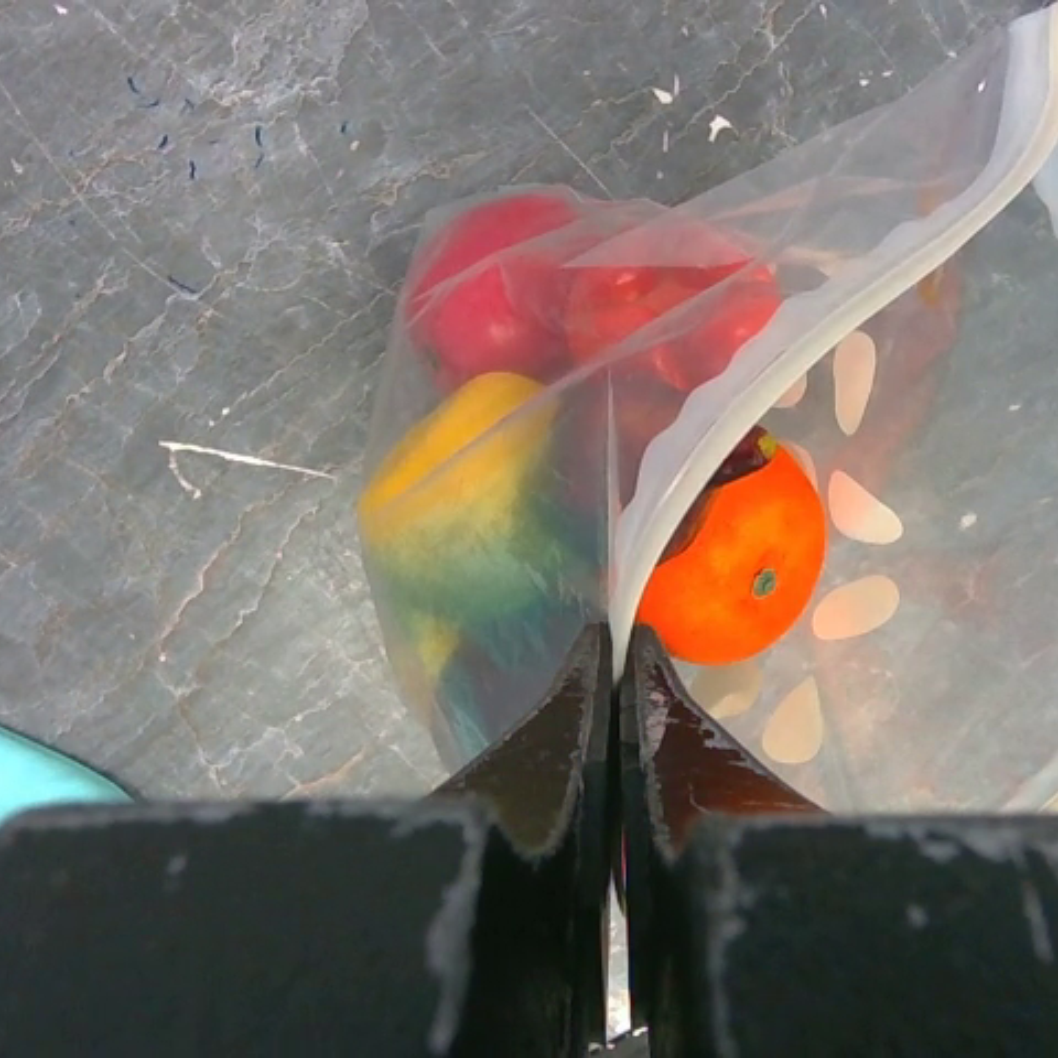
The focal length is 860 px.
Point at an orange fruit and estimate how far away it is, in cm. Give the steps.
Pixel: (732, 585)
Endpoints: (681, 658), (804, 475)
Span in pixels = sqrt((804 - 681)**2 + (658 - 475)**2) = 220 px
Physical span ~ 6.8 cm
Depth = focal length * physical span / span in pixels = 860 * 6.8 / 220 = 26.6 cm
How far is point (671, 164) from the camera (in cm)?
34.5
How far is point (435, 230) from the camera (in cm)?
33.3
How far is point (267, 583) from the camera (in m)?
0.347
